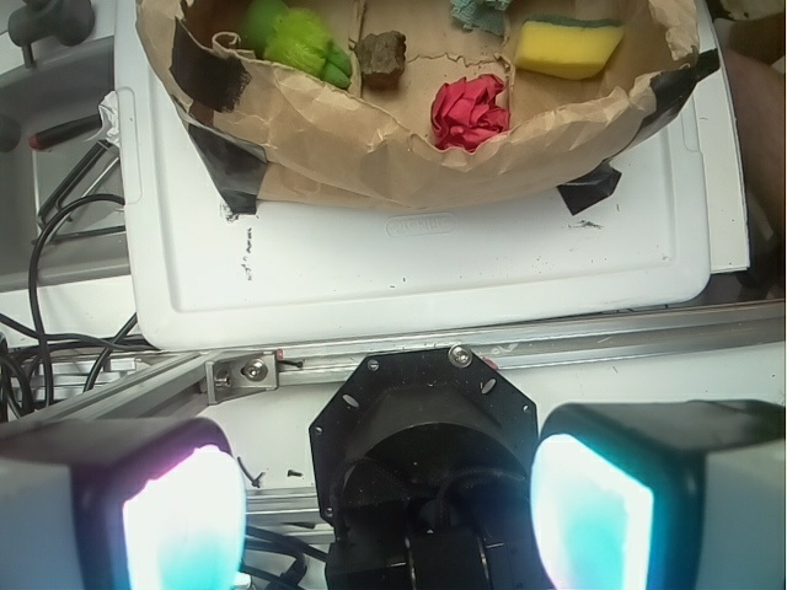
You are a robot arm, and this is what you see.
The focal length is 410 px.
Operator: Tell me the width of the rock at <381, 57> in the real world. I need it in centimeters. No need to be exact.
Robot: 3 cm
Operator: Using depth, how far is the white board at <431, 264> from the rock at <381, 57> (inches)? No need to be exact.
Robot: 6 in
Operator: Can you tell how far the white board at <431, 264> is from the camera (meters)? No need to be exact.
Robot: 0.29 m
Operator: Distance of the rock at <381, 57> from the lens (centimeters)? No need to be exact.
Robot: 25 cm
